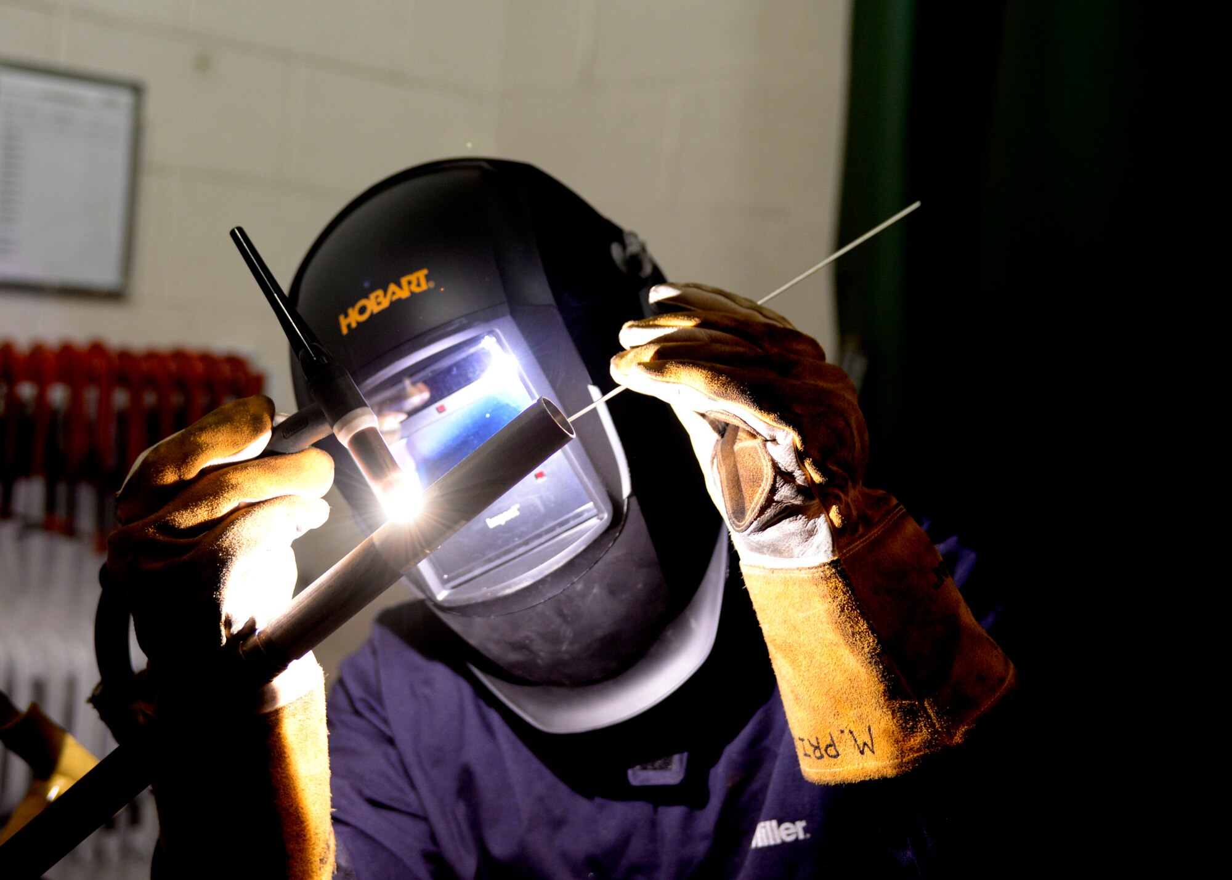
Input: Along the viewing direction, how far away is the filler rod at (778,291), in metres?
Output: Looks like 0.51 m.
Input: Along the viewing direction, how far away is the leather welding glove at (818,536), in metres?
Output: Looks like 0.57 m.
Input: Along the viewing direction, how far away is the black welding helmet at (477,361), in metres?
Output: Looks like 0.63 m.
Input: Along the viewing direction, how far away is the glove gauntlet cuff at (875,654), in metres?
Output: Looks like 0.55 m.
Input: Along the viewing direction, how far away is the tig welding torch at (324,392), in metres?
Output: Looks like 0.51 m.
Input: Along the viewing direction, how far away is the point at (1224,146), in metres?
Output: Looks like 0.69 m.
